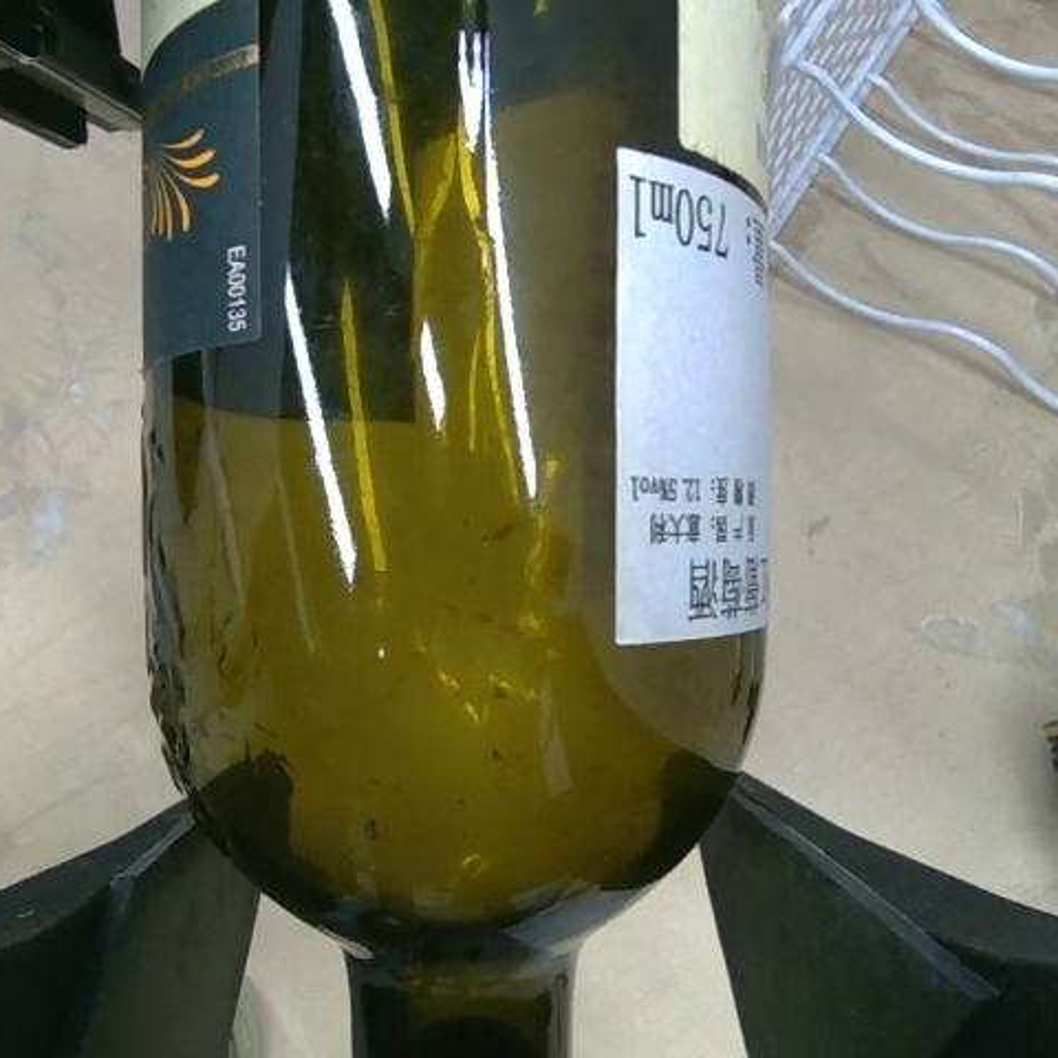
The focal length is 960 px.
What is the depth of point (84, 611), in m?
0.413
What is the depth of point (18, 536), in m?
0.426
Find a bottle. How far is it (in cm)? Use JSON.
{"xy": [457, 347], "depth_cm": 8.6}
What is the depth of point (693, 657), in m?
0.097
